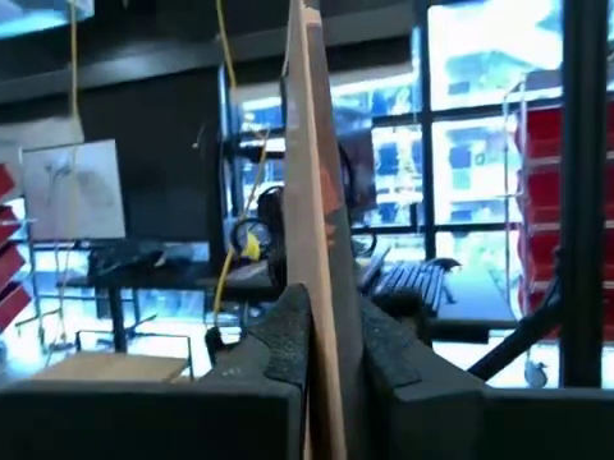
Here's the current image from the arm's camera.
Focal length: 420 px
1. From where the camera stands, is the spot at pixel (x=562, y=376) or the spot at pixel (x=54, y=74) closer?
the spot at pixel (x=562, y=376)
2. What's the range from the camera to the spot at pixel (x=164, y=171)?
3.37 meters
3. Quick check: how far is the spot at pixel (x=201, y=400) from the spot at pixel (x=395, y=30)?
3.25 meters
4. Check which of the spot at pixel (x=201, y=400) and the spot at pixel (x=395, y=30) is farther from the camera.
the spot at pixel (x=395, y=30)
